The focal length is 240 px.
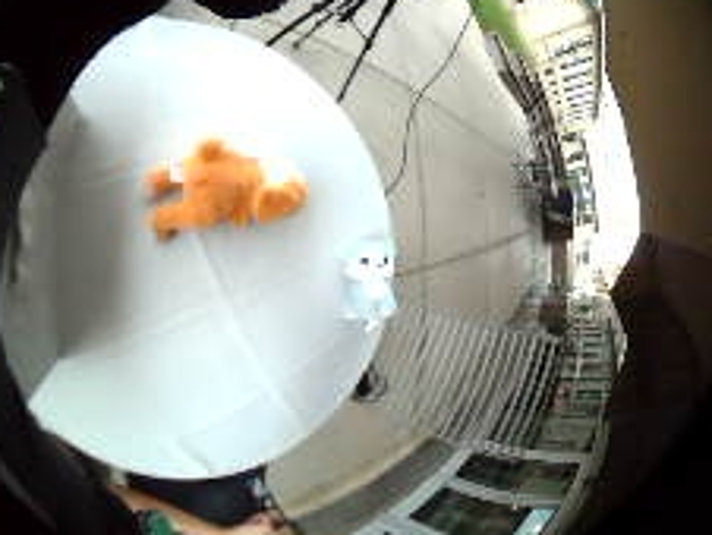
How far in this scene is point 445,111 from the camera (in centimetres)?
200.5

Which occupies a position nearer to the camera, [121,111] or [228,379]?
[121,111]

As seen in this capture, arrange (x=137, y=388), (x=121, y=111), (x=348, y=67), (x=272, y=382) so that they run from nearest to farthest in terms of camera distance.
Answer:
(x=121, y=111), (x=137, y=388), (x=272, y=382), (x=348, y=67)

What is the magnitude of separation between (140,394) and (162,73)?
1.483 ft

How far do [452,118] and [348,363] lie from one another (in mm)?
2555

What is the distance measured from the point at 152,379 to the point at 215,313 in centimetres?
13.5

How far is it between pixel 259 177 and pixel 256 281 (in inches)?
5.96

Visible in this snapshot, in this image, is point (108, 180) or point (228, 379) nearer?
point (108, 180)

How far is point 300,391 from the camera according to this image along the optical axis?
1.306 feet

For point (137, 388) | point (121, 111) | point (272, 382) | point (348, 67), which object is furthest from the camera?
point (348, 67)

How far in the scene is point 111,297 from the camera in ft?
0.649

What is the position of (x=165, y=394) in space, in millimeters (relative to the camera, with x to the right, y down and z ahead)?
(-252, 197, 252)

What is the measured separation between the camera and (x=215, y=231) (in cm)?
27.8

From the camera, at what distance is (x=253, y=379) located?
1.106 feet

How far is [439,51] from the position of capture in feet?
6.572

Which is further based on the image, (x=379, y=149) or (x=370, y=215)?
(x=379, y=149)

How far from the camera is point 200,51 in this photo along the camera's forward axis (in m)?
0.201

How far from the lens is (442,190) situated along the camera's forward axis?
6.369 feet

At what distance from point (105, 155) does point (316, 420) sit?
21.79 inches

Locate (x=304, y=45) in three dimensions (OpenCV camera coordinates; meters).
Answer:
(-0.264, -1.308, 0.996)

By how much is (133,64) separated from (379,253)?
0.490 meters

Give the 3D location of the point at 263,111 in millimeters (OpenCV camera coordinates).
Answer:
(-134, -230, 286)

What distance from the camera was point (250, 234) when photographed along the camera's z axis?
12.19 inches
